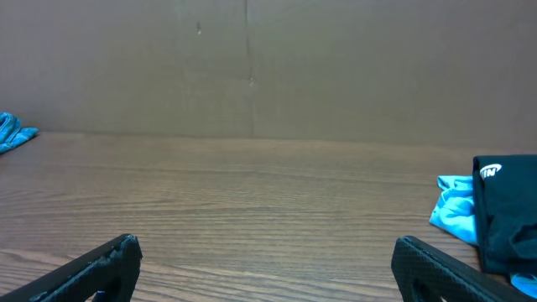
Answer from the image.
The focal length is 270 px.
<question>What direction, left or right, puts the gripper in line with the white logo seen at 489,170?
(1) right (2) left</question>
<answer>(1)</answer>
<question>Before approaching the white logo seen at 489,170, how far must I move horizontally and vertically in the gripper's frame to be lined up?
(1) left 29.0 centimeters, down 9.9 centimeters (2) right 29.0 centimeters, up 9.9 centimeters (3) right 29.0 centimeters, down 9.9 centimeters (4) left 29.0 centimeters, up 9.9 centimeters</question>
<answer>(3)</answer>
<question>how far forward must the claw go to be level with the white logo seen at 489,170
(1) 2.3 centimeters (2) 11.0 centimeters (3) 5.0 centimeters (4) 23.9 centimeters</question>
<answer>(4)</answer>
